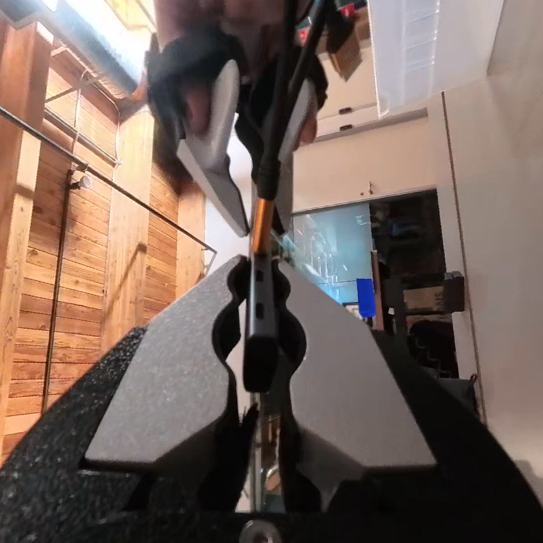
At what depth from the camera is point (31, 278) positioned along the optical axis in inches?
107.94

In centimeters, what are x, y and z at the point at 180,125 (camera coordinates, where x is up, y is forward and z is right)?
(7.7, 19.4, -4.9)

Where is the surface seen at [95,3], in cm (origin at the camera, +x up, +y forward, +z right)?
(192.1, 267.0, -127.9)

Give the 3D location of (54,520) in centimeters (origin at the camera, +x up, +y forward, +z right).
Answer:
(-3.9, 5.1, -3.4)

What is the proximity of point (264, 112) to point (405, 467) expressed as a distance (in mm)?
206

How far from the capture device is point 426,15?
322mm

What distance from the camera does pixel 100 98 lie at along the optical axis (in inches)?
148.57

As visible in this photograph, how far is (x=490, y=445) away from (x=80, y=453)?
0.076 meters

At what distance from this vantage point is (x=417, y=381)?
8.0 cm

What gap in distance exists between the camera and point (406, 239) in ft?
13.436

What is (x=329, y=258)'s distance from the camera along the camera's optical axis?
4298 millimetres

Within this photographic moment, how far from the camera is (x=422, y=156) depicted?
13.936ft

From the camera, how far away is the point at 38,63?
8.744ft

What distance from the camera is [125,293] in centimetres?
339.4
